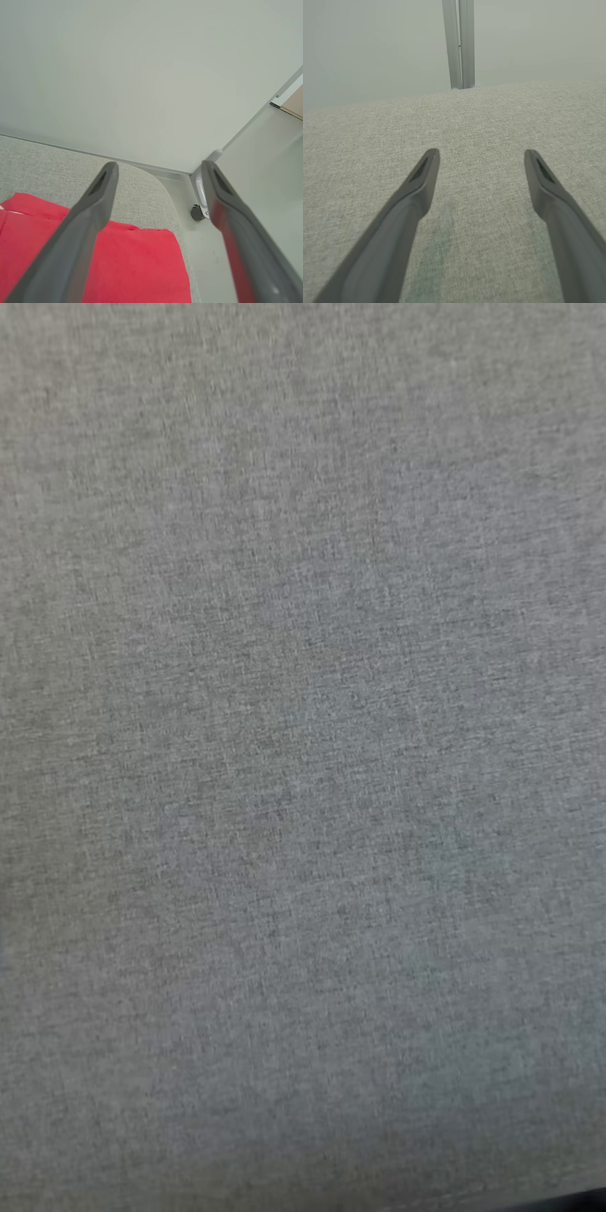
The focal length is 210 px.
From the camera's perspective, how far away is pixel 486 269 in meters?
0.10

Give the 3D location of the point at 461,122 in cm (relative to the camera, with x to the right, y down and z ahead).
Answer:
(0.7, -2.8, 19.8)

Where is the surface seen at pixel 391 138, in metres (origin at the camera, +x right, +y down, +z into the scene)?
(-0.054, -0.011, 0.185)

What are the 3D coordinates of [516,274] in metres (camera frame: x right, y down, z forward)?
(0.028, 0.056, 0.091)

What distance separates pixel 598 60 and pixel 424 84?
0.59 meters

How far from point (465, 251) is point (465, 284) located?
1.4 centimetres

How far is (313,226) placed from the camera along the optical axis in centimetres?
12.3

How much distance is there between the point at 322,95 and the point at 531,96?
53.6cm

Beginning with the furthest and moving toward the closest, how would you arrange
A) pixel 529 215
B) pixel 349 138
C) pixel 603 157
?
pixel 349 138 → pixel 603 157 → pixel 529 215

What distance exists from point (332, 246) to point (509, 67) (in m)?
0.62

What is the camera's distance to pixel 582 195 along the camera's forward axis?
0.12 meters

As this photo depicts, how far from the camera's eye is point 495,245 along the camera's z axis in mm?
103

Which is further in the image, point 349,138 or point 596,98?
point 596,98

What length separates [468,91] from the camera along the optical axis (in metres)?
0.27

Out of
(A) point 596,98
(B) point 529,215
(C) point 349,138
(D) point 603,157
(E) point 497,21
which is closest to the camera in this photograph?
(B) point 529,215

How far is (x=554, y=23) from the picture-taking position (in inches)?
21.27

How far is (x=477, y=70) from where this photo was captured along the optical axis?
0.59 metres

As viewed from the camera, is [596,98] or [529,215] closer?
[529,215]

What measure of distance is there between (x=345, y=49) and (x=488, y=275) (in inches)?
22.44

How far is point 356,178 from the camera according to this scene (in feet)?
0.49

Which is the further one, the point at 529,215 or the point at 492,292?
the point at 529,215

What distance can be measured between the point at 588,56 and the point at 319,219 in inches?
31.68

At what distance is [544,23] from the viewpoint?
0.54m
